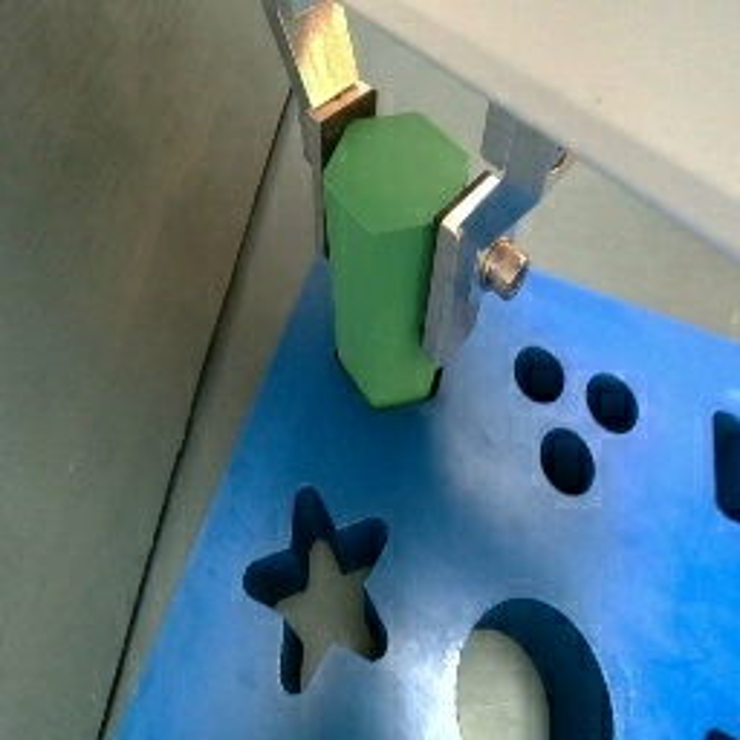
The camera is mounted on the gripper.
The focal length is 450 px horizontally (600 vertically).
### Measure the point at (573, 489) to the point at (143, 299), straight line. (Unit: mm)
187mm.

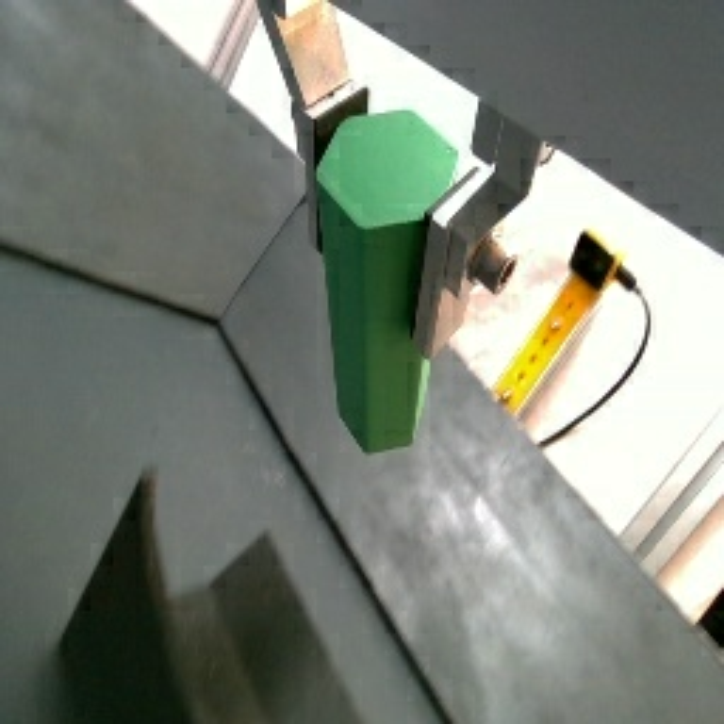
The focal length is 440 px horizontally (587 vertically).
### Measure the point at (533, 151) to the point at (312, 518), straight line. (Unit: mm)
332mm.

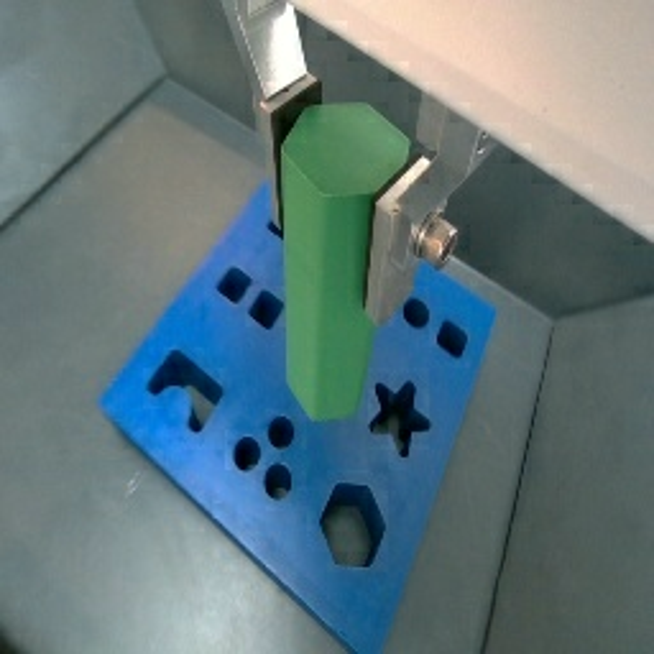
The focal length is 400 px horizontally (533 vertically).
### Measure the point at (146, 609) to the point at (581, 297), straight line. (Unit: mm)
420mm.

